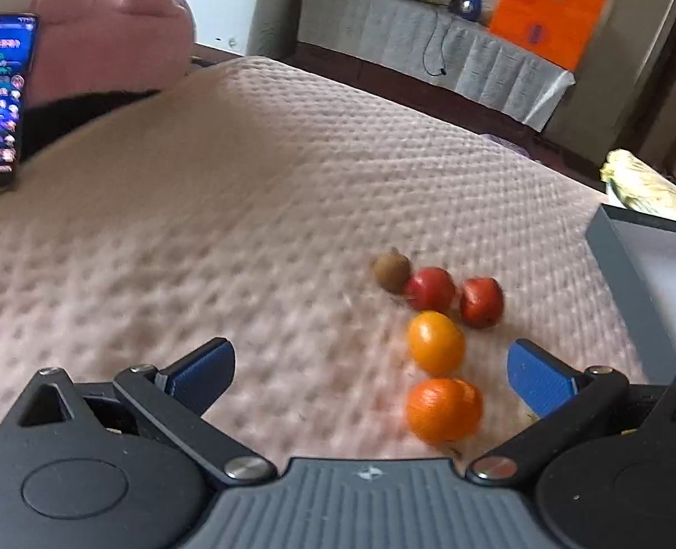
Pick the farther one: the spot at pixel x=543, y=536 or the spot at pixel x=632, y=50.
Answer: The spot at pixel x=632, y=50.
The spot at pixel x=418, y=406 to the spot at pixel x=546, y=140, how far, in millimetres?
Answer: 2144 mm.
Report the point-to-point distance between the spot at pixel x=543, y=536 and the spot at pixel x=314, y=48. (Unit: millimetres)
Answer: 1986 mm.
